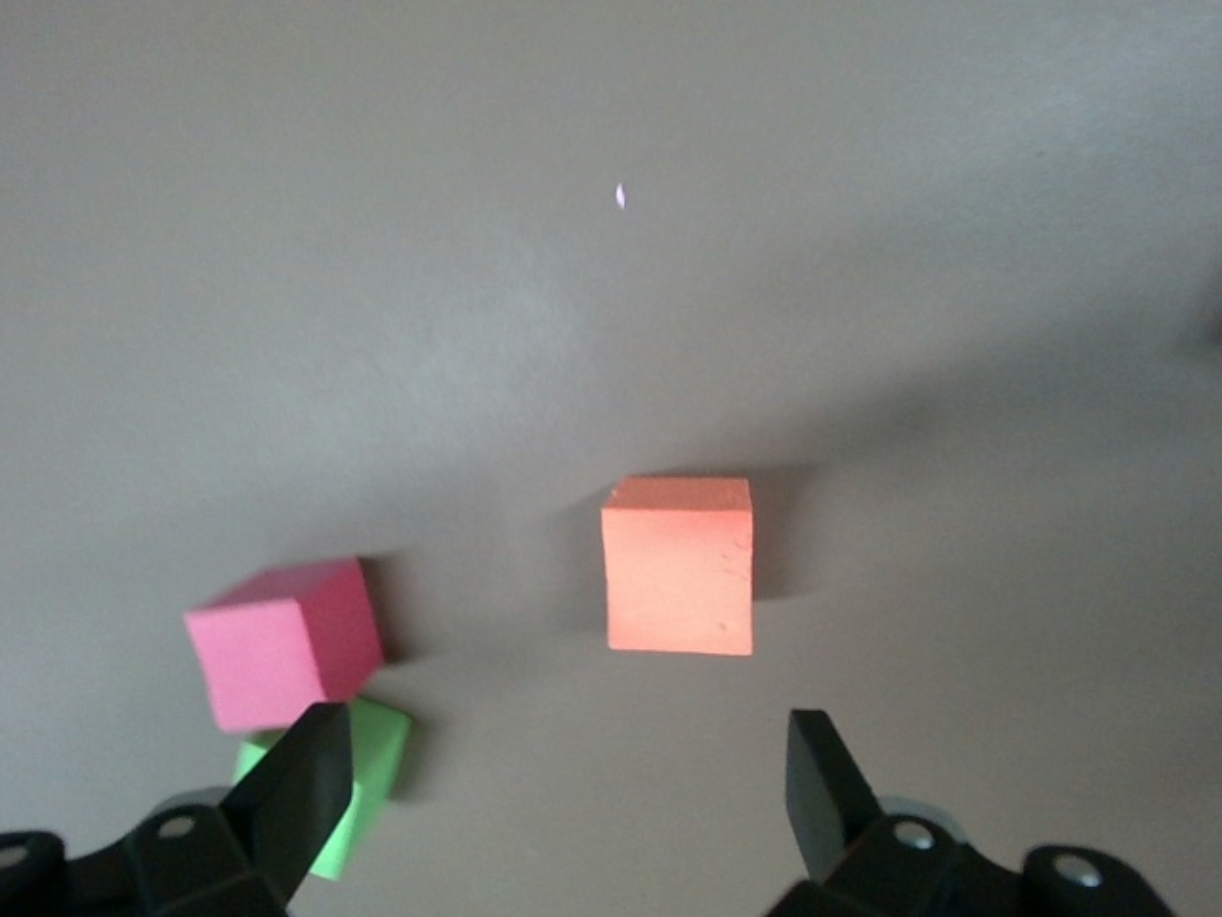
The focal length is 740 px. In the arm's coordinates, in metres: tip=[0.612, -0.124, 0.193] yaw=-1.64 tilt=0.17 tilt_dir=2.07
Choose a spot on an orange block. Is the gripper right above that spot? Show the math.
Orange block: pixel (676, 533)
Spot straight below the gripper: (640, 558)
Gap right in the image ≈ 0.015 m
Gap up in the image ≈ 0.010 m
Image right, in the arm's axes = (cos(yaw), sin(yaw)) = (cos(-1.64), sin(-1.64)) = (-0.069, -0.998)
Image up, in the arm's axes = (-sin(yaw), cos(yaw)) = (0.998, -0.069)
Move = gap right * image right + gap up * image up = 0.015 * (-0.069, -0.998) + 0.010 * (0.998, -0.069) = (0.009, -0.016) m
New position = tip + move = (0.612, -0.124) + (0.009, -0.016) = (0.621, -0.140) m
Distance to move = sqrt(0.009^2 + (-0.016)^2) = 0.018 m
Lined up (within 0.02 m)? 0.018 < 0.02, so yes
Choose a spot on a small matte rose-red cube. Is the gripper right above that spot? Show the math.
Small matte rose-red cube: pixel (287, 640)
Spot straight below the gripper: (640, 558)
Gap right in the image ≈ -0.162 m
Gap up in the image ≈ -0.044 m
Image right, in the arm's axes = (cos(yaw), sin(yaw)) = (cos(-1.64), sin(-1.64)) = (-0.069, -0.998)
Image up, in the arm's axes = (-sin(yaw), cos(yaw)) = (0.998, -0.069)
Move = gap right * image right + gap up * image up = -0.162 * (-0.069, -0.998) + (-0.044) * (0.998, -0.069) = (-0.033, 0.165) m
New position = tip + move = (0.612, -0.124) + (-0.033, 0.165) = (0.579, 0.041) m
Distance to move = sqrt((-0.033)^2 + 0.165^2) = 0.168 m
Lined up (within 0.02 m)? 0.168 >= 0.02, so no
